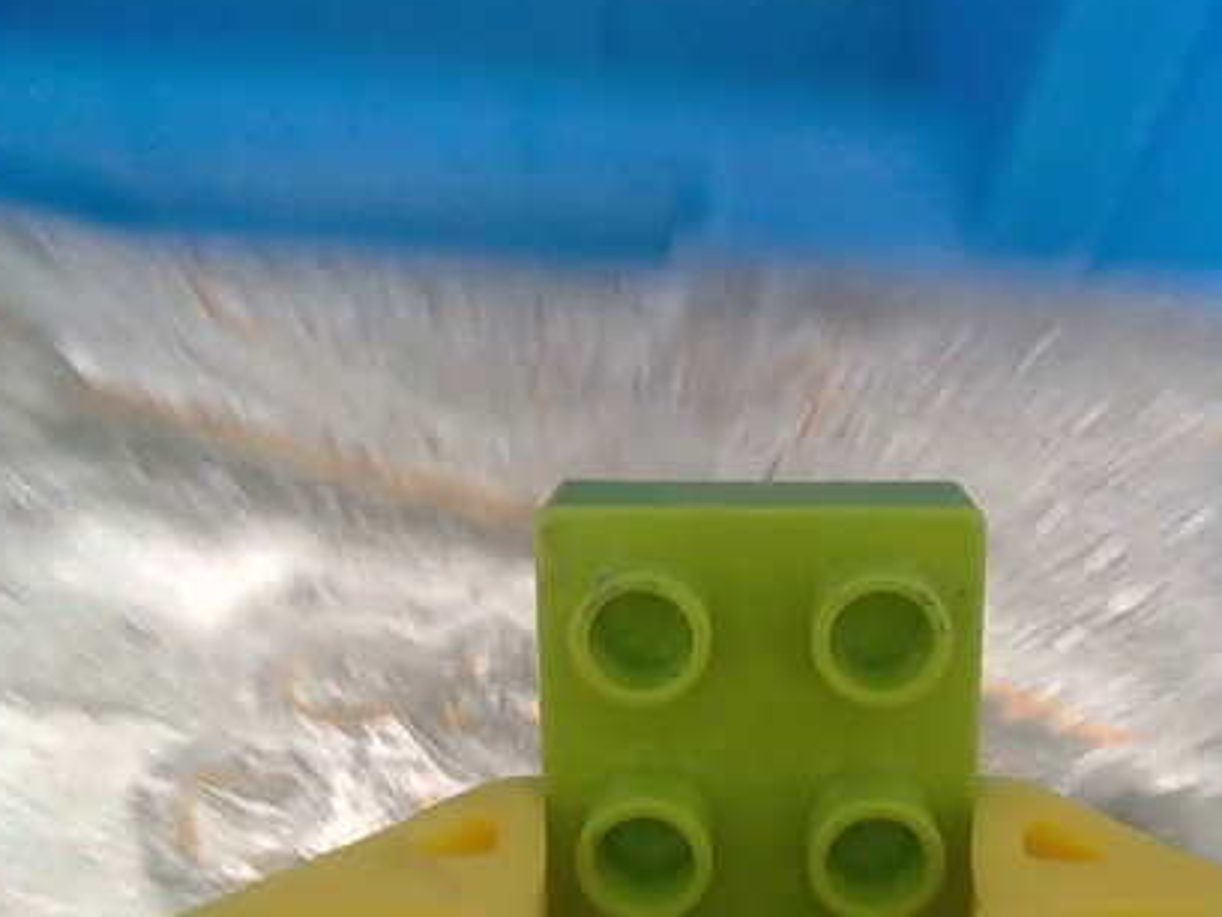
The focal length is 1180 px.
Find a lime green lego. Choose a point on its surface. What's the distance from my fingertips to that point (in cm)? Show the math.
Where the fingertips would meet: pixel (756, 857), depth ≈ 9.3 cm
Lime green lego: pixel (762, 651), depth ≈ 8.2 cm
Forward = object depth - fingertip depth = 8.2 - 9.3 = -1.1 cm
Right of the fingertips ≈ 0.0 cm
Down from the fingertips ≈ -1.8 cm
Straight-line distance = √(forward² + right² + down²) = √((-1.1)² + 0.0² + (-1.8)²) = 2.1 cm
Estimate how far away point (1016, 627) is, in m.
0.17
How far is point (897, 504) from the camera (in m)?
0.08
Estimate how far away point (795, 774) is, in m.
0.08
